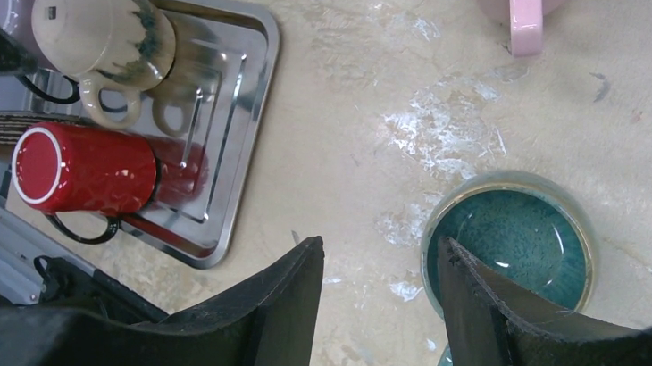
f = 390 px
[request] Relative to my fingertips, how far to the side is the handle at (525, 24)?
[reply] Right by 7cm
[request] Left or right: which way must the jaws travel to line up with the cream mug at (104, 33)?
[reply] Left
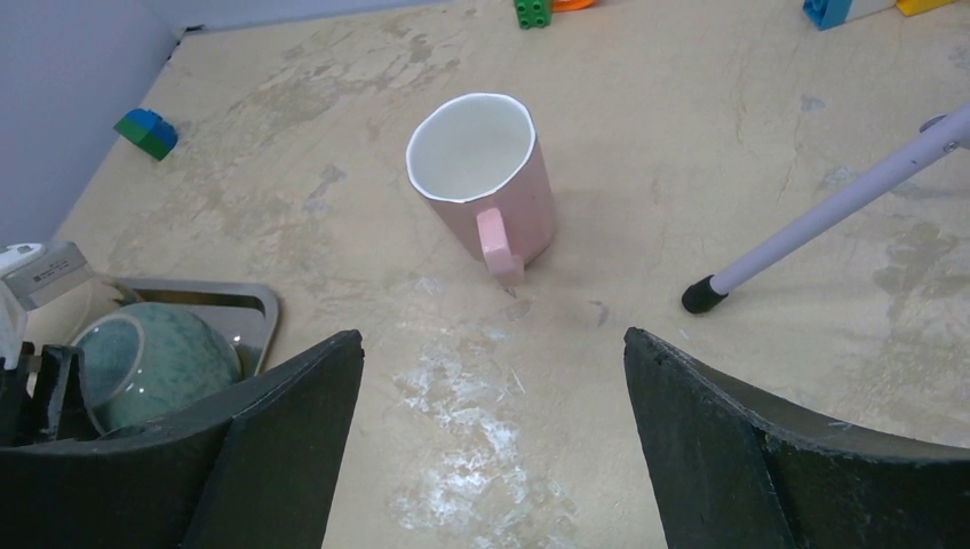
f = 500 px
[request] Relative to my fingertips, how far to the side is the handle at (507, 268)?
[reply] Right by 1cm
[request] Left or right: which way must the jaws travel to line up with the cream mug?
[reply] Left
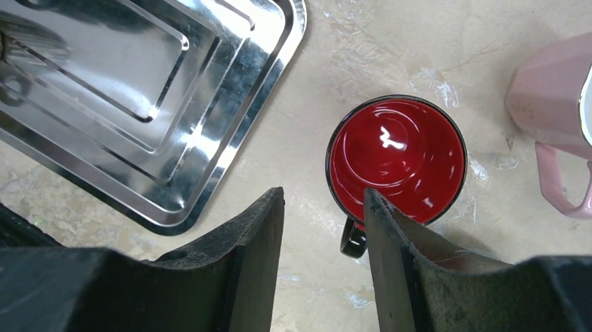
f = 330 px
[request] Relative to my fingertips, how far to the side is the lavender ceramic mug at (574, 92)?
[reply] Right by 13cm
